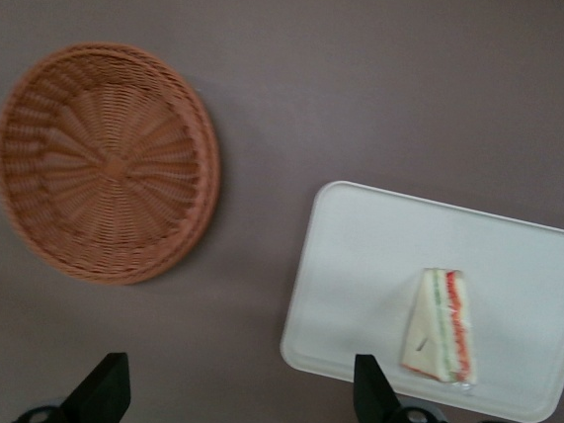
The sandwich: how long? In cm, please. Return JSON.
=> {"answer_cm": 14.1}
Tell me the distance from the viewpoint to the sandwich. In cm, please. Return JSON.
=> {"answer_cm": 45.1}
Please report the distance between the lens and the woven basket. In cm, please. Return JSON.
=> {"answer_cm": 51.1}
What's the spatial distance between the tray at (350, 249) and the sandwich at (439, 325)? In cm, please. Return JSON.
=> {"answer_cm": 14.1}
